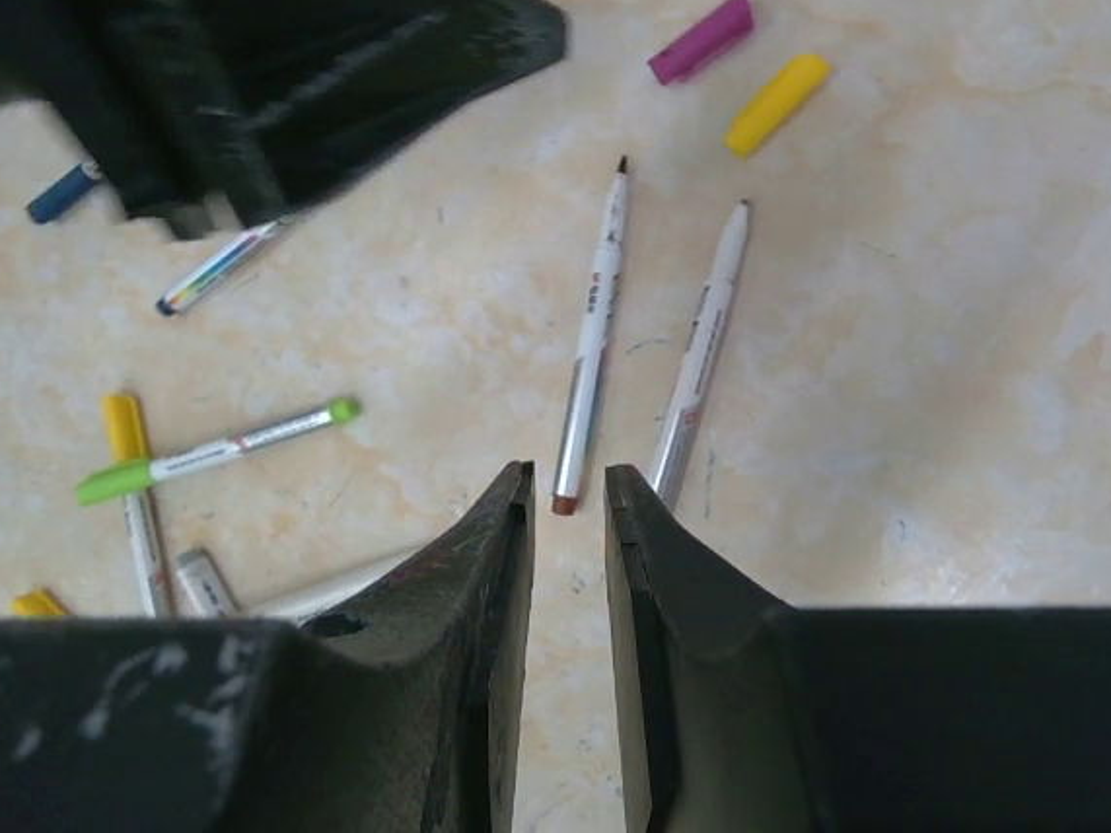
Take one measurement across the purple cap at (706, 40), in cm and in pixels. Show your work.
Actual size: about 4.0 cm
Edges: (657, 79), (749, 7)
Size in the image = sqrt((749 - 657)^2 + (79 - 7)^2) = 117 px
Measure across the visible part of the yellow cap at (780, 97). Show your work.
Actual size: about 4.1 cm
Edges: (731, 147), (820, 59)
Size in the image = sqrt((820 - 731)^2 + (147 - 59)^2) = 125 px
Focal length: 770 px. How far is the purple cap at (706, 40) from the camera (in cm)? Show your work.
Depth = focal length * actual size / size in the image = 770 * 4.0 / 117 = 26.3 cm
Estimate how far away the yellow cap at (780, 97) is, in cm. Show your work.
Depth = focal length * actual size / size in the image = 770 * 4.1 / 125 = 25.3 cm
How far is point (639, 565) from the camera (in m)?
0.10
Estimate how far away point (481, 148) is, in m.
0.31
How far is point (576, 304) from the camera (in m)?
0.29
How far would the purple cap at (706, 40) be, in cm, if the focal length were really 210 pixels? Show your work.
Depth = focal length * actual size / size in the image = 210 * 4.0 / 117 = 7.2 cm
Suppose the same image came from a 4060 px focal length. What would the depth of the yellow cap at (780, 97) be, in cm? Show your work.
Depth = focal length * actual size / size in the image = 4060 * 4.1 / 125 = 133.2 cm
